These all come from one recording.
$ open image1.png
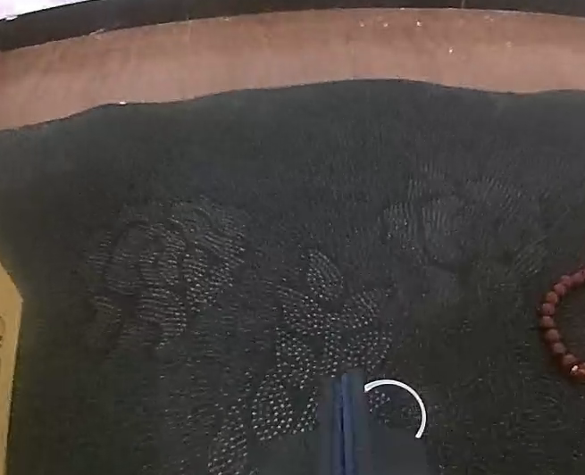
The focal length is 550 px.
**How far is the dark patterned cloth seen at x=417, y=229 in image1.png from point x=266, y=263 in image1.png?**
82 millimeters

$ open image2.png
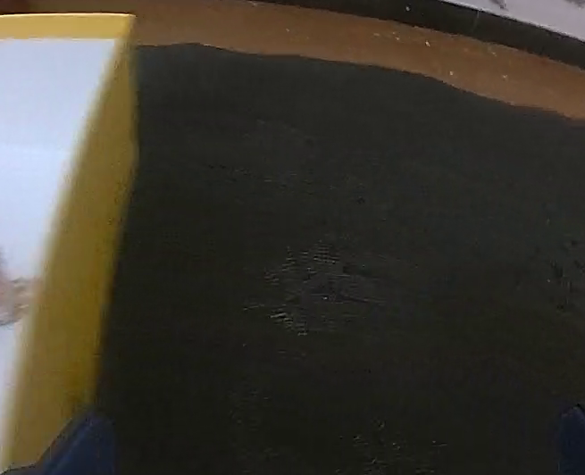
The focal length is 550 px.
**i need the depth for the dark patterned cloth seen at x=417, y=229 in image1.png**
285 millimeters

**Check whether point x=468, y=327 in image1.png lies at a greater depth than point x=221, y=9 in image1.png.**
no

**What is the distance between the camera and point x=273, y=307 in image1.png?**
254 millimeters

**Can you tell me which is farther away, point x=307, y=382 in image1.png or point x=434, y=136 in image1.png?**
point x=434, y=136 in image1.png

